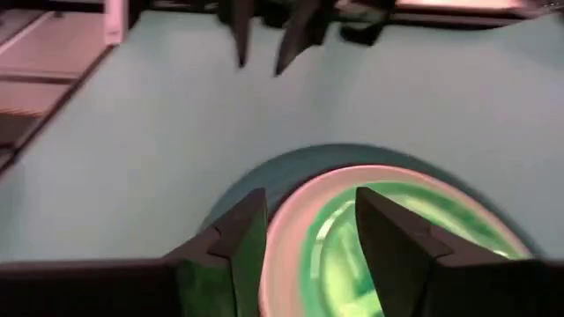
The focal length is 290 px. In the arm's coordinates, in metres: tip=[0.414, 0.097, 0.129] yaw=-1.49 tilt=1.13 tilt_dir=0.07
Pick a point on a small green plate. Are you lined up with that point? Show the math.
Small green plate: at (337, 291)
Going straight down, the gripper lands at: (295, 299)
Offset right in the picture ≈ 0.028 m
Offset up in the picture ≈ 0.006 m
Picture right, in the arm's axes = (cos(yaw), sin(yaw)) = (cos(-1.49), sin(-1.49)) = (0.081, -0.997)
Picture up, in the arm's axes = (-sin(yaw), cos(yaw)) = (0.997, 0.081)
Move = offset right × picture right + offset up × picture up = 0.028 × (0.081, -0.997) + 0.006 × (0.997, 0.081) = (0.008, -0.027) m
Goal = tip + move = (0.414, 0.097) + (0.008, -0.027) = (0.422, 0.070) m
Length of the move = √(0.008² + (-0.027)²) = 0.028 m
Lined up (within 0.02 m)? 0.028 ≥ 0.02, so no
